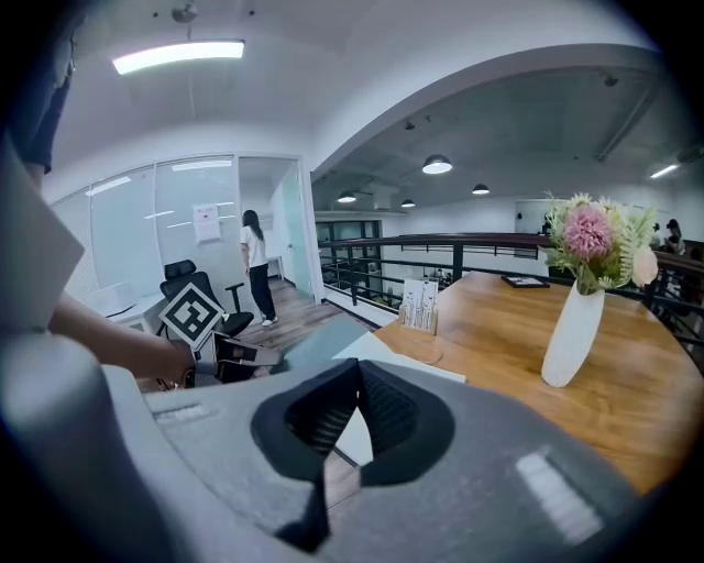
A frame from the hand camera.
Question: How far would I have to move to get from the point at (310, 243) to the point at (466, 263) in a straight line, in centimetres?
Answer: Approx. 574.6 centimetres.

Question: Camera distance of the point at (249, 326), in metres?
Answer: Approx. 2.209 metres.

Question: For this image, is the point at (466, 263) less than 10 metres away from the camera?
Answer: Yes.

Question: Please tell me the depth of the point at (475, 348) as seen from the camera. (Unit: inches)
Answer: Approx. 12.4 inches.

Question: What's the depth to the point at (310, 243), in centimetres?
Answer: Approx. 254.1 centimetres.

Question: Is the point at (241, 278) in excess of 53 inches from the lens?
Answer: Yes.

